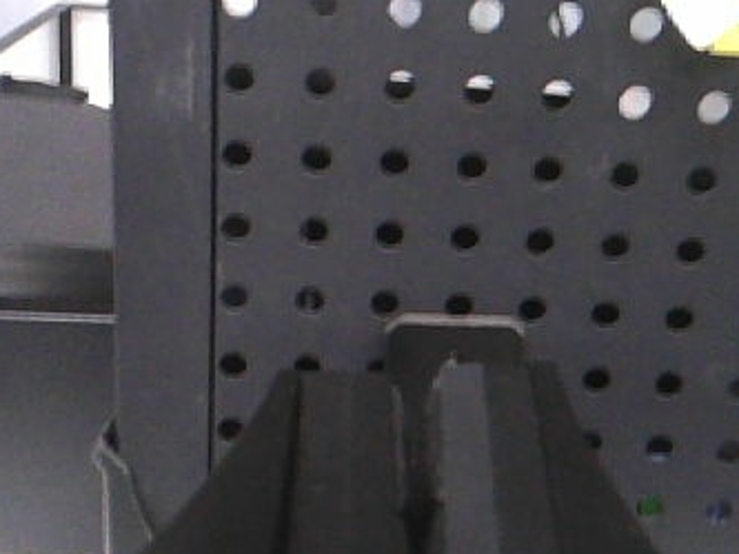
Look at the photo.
1. Depth estimate for the point at (78, 406), please. Reply in plain English.
The point at (78, 406) sits about 10.9 inches away.
2. In terms of distance to the camera, which is greater: the point at (87, 353) or the point at (391, 362)? Reply in plain English.
The point at (87, 353) is the more distant one.
3. Need depth of the point at (575, 131) from the camera. Reply in plain English.
I'd estimate 8.5 inches.
4. quick q: the point at (380, 236) under 4 inches from the cam? (Y/N)
N
5. How far from the camera would you say the point at (651, 9) is? Reply in plain English.
8.2 inches or so.
6. Estimate depth: the point at (629, 18). Reply in plain English.
Its depth is about 8.0 inches.
